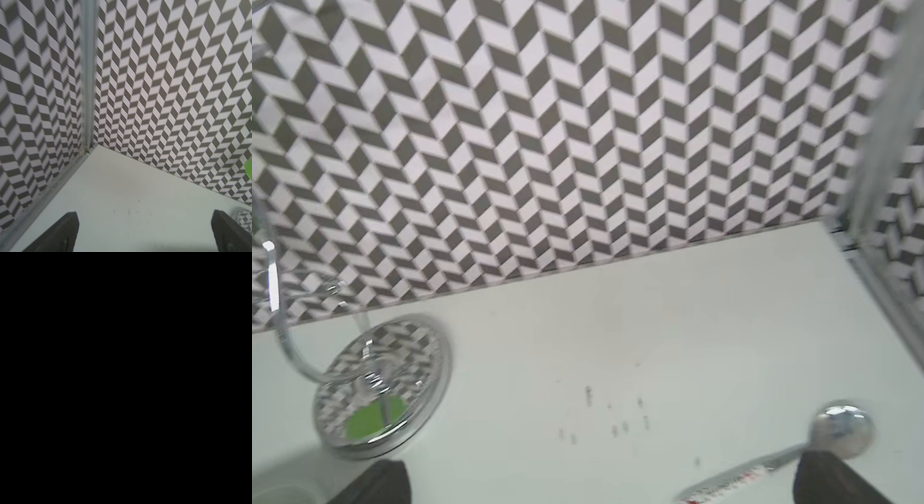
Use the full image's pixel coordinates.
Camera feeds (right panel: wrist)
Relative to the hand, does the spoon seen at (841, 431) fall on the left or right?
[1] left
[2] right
2
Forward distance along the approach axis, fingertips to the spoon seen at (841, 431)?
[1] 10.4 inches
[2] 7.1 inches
2
